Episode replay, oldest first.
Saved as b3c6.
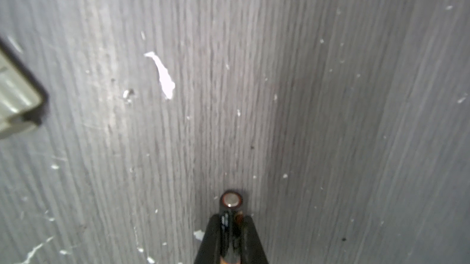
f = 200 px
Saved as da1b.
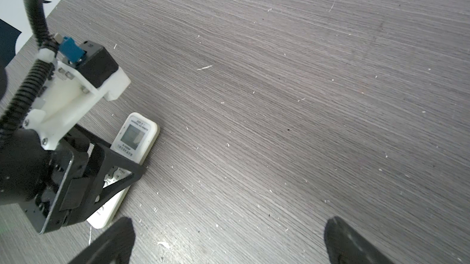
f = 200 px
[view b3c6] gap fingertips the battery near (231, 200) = 0.015 m
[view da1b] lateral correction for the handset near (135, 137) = left
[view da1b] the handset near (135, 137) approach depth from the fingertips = 0.162 m
